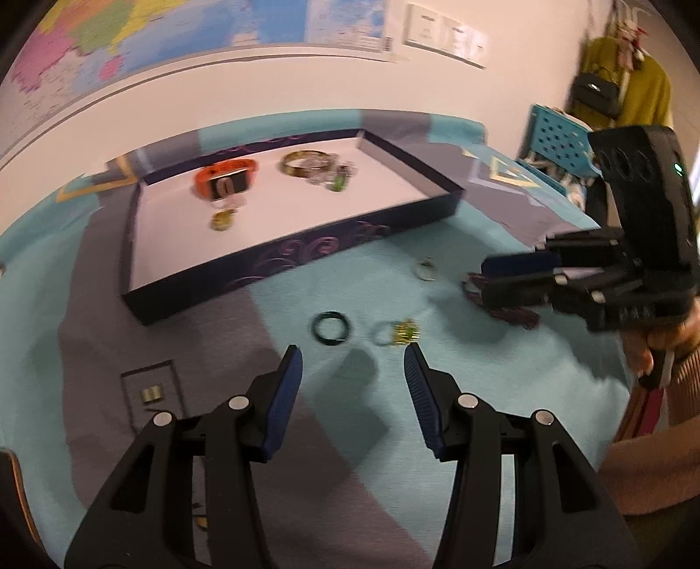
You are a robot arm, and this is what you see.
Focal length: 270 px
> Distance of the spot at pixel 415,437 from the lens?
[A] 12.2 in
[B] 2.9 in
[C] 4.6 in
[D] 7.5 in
C
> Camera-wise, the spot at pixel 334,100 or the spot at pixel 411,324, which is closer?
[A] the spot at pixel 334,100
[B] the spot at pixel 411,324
B
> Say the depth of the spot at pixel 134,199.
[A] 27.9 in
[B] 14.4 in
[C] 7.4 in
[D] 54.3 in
C
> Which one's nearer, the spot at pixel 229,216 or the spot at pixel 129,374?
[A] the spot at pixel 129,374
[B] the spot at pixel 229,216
A
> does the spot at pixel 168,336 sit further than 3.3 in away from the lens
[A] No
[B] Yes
B
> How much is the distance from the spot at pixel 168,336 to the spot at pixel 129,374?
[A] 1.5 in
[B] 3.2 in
A
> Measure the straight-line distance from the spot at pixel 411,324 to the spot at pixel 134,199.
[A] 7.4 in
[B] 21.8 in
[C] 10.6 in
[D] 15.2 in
C
